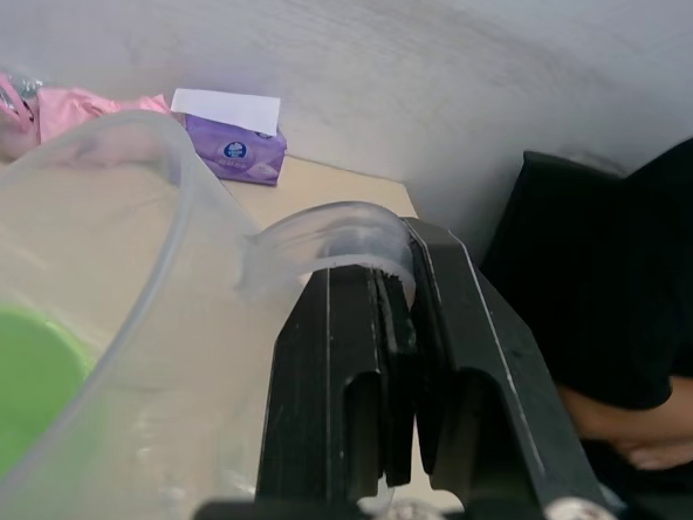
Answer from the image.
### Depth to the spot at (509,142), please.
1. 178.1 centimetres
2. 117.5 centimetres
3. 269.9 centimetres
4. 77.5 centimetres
4.

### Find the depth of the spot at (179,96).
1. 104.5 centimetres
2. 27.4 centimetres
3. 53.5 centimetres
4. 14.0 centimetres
3.

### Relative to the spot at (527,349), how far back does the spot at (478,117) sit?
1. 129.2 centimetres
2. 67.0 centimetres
2.

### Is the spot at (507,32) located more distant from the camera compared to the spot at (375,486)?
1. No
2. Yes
2.

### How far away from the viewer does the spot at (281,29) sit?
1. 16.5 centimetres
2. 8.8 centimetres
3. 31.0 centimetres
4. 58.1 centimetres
4.

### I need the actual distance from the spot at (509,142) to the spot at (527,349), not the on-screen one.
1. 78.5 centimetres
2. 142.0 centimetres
1.

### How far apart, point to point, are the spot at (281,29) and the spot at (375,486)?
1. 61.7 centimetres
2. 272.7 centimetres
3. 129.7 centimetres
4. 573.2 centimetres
1.

